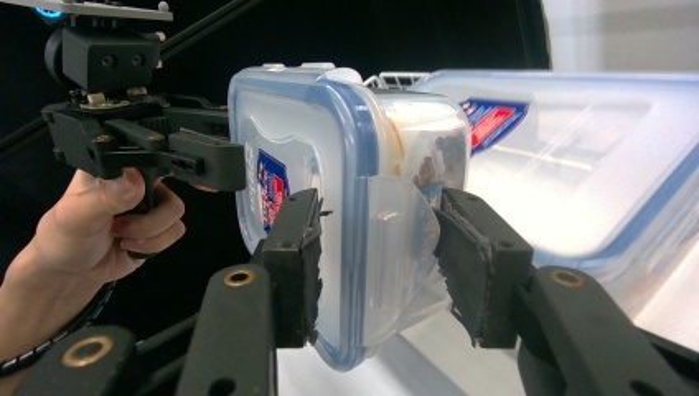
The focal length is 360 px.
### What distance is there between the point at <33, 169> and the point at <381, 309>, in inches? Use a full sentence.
The 3D distance between the point at <33, 169> and the point at <381, 309> comes to 46 inches.

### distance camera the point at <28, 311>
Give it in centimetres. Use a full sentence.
Relative to the camera, the point at <28, 311> sits at a depth of 26 centimetres.

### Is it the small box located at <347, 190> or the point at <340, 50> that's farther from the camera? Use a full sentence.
As for the small box located at <347, 190> and the point at <340, 50>, the farther away is the point at <340, 50>.

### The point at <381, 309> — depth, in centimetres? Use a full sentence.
From where the picture was taken, the point at <381, 309> is about 11 centimetres away.

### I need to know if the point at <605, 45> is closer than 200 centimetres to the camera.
yep

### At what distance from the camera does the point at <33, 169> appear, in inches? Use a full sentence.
The depth of the point at <33, 169> is 37 inches.

